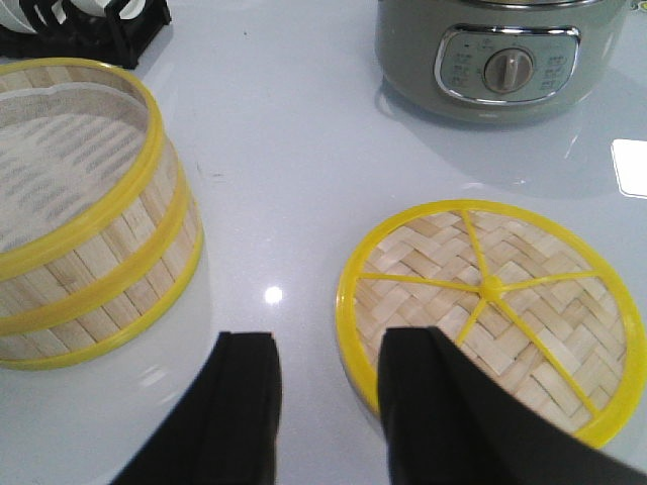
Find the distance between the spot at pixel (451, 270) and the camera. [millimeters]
~374 mm
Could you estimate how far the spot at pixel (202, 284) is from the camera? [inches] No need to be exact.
~16 in
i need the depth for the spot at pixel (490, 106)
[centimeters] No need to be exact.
~47 cm
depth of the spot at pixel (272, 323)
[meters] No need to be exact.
~0.39 m
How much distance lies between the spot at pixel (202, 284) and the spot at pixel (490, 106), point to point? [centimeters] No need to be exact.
~31 cm
